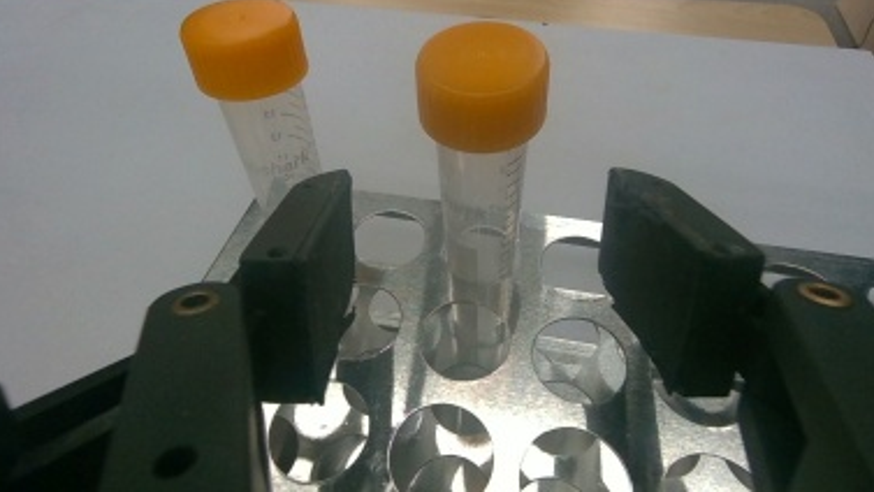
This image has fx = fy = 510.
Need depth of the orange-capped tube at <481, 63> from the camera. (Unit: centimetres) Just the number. 7.6
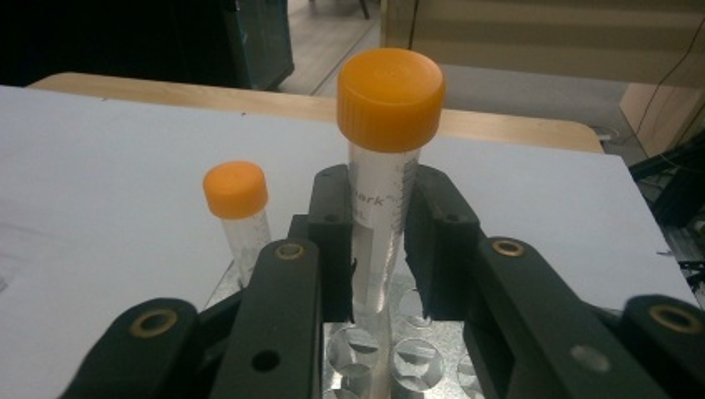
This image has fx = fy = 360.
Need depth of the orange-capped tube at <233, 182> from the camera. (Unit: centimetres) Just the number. 12.2
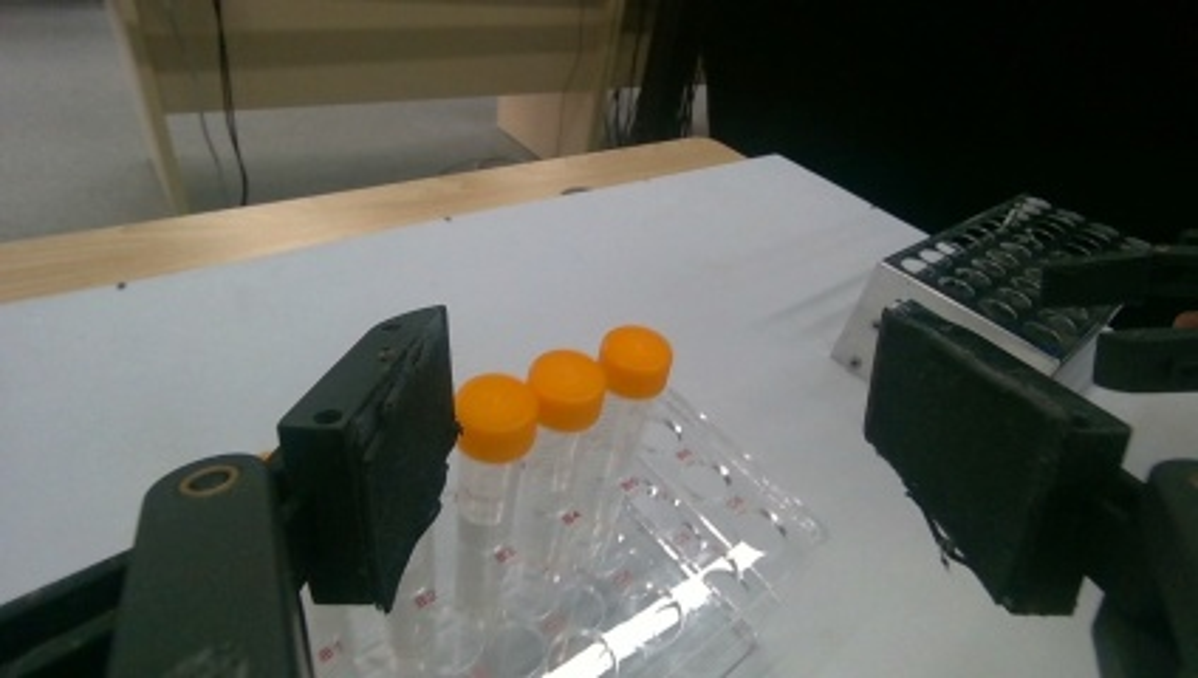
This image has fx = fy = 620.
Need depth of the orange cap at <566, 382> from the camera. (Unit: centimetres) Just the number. 15.8
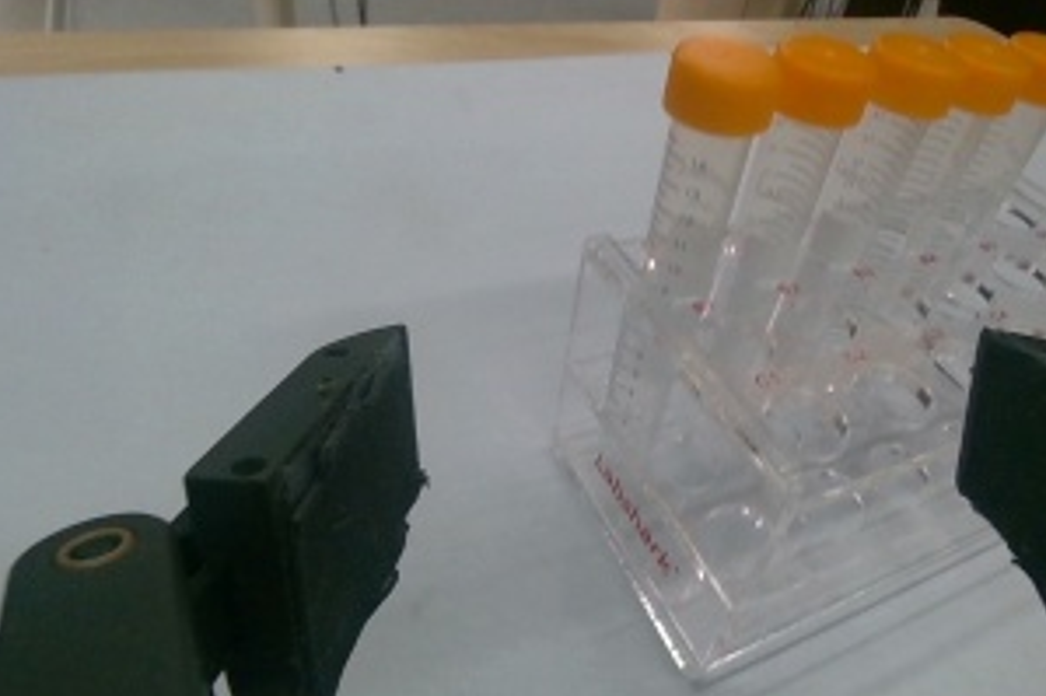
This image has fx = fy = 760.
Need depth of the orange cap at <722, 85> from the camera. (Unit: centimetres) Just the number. 13.7
